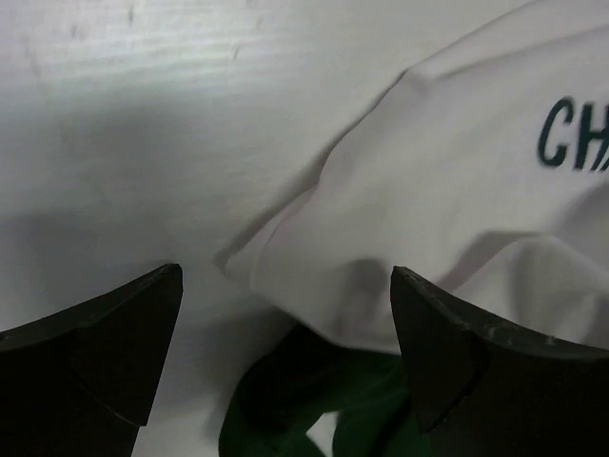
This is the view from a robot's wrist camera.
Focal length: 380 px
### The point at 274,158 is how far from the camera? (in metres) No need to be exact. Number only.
0.15

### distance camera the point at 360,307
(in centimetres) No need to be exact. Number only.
16

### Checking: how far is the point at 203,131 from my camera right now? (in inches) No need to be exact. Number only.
5

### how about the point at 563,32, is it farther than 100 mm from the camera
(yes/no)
yes

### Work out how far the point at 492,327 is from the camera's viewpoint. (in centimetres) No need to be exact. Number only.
8

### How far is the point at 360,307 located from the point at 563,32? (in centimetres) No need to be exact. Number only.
16

